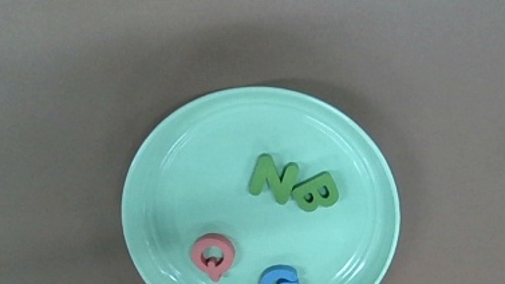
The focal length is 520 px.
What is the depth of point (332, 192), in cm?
37.8
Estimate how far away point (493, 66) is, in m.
0.35
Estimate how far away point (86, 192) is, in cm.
38.6
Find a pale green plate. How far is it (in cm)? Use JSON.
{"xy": [190, 170], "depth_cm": 37.7}
